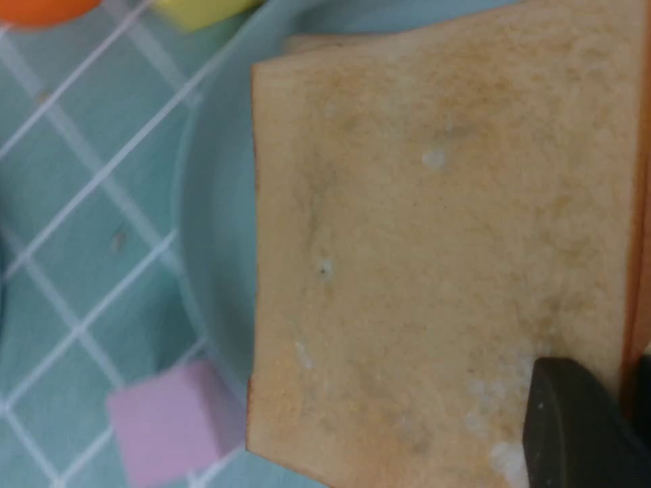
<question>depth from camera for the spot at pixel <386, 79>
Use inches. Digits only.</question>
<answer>5.5</answer>
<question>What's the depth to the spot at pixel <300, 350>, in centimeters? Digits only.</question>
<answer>16.2</answer>
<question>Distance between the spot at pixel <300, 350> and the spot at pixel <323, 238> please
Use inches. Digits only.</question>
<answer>1.2</answer>
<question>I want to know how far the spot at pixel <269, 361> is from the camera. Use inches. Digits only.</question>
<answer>6.7</answer>
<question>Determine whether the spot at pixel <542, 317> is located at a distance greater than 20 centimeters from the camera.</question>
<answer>No</answer>
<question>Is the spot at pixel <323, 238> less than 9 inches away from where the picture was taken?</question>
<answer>Yes</answer>
